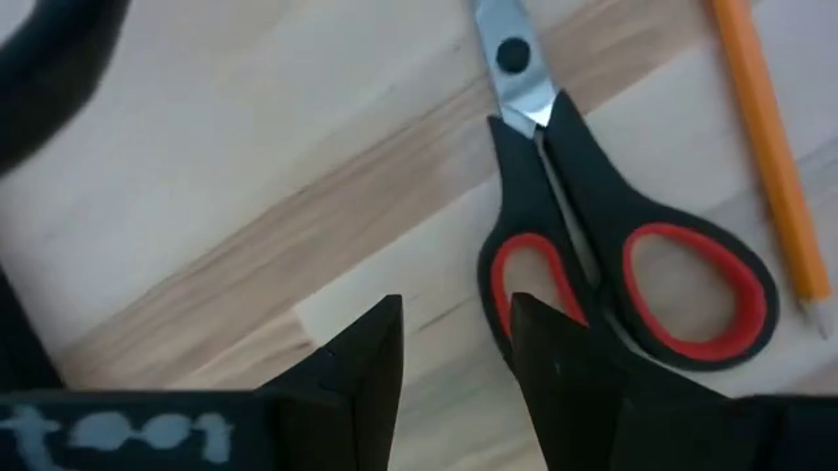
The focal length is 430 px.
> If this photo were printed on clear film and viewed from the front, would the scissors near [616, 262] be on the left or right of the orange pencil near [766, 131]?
left
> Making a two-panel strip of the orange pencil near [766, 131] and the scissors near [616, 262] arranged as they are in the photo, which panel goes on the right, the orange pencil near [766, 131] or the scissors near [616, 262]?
the orange pencil
